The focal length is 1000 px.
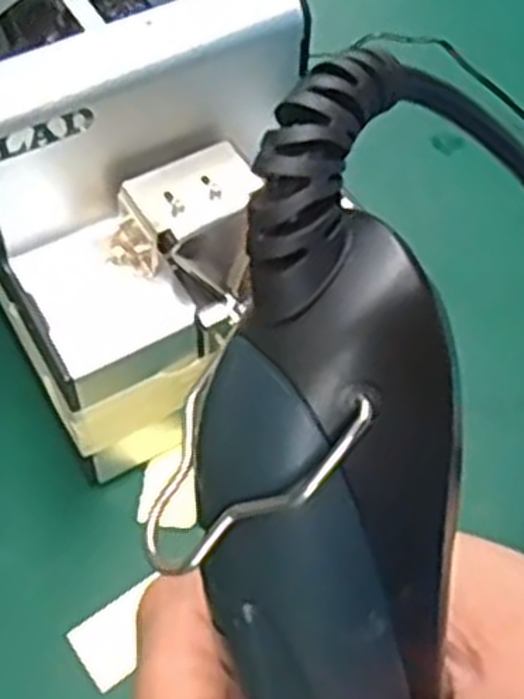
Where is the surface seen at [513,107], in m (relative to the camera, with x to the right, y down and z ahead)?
(0.127, -0.122, 0.492)

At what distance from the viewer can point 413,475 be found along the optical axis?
154 millimetres

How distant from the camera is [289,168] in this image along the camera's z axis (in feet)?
0.442

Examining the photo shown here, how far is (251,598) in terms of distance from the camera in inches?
6.03

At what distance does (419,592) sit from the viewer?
0.502 ft

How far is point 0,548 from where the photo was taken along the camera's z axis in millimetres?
372

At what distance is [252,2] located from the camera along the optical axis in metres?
0.334

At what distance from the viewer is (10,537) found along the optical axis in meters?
0.373

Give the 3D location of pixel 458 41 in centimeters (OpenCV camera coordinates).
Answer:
(10.8, -16.8, 53.0)

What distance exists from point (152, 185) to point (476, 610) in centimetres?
19.9

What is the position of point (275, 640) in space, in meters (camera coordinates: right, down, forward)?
(0.002, 0.044, 0.157)

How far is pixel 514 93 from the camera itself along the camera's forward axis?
50.9 cm

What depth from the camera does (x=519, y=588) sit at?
0.197 metres
